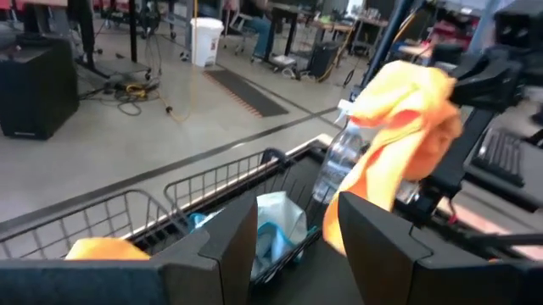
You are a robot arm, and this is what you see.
**Question:** Tell me if the pale blue-grey cloth near (275, 222) is beyond 0.3 m from the camera. (yes/no)
**Answer:** Yes

**Question:** the camera and the spot at pixel (229, 122) less than 2 m apart? (yes/no)
**Answer:** No

**Question:** depth from camera for the spot at pixel (53, 252)
**Answer:** Approximately 1.28 m

**Question:** Distance of the spot at pixel (493, 136) from the lens?
**Answer:** Approximately 1.18 m

**Question:** Quick check: how far is the spot at pixel (30, 246) from the pale blue-grey cloth near (275, 222)?
**Answer:** Approximately 1.43 m

**Question:** From the camera's point of view, is the spot at pixel (30, 246) more than 0.92 m away? (yes/no)
**Answer:** Yes

**Question:** Estimate the camera's range to the spot at pixel (61, 113).
**Answer:** Approximately 2.09 m

